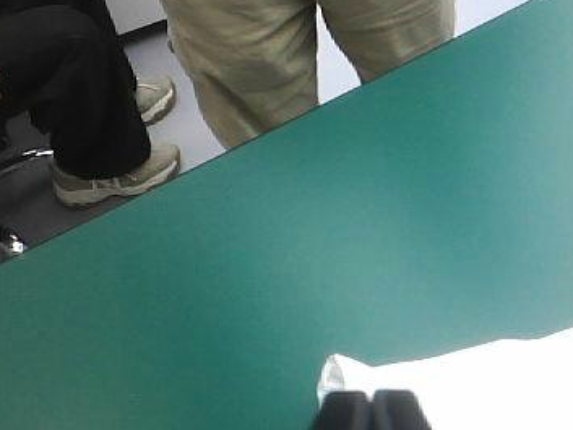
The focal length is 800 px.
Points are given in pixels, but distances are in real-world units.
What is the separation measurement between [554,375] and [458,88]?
0.28 m

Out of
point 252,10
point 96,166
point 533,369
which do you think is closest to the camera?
point 533,369

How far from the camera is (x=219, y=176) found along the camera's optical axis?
0.70 meters

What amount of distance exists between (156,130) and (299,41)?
1.14m

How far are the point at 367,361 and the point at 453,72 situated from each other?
0.28 metres

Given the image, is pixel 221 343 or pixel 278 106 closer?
pixel 221 343

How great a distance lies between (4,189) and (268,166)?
1.69 m

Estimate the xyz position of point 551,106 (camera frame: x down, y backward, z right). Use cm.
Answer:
(-8.8, -63.0, 21.2)

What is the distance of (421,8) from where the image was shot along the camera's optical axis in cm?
92.3

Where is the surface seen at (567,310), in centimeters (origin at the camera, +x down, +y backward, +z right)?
(6.5, -52.6, 18.9)

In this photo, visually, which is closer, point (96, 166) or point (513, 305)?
point (513, 305)

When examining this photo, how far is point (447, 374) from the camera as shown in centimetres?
51.2

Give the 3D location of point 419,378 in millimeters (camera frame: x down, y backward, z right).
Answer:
(107, -516, 87)

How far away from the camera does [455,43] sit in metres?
0.70

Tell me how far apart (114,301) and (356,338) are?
206 mm

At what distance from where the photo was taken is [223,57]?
0.95m

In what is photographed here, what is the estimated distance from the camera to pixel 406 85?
0.69 metres

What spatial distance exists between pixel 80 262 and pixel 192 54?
1.198 ft

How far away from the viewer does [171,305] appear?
634 millimetres

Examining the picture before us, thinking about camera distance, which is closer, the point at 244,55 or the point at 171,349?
the point at 171,349

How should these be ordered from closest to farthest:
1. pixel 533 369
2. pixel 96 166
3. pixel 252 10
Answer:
pixel 533 369
pixel 252 10
pixel 96 166

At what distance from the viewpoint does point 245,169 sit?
69.4 cm

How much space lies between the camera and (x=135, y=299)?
2.128 ft
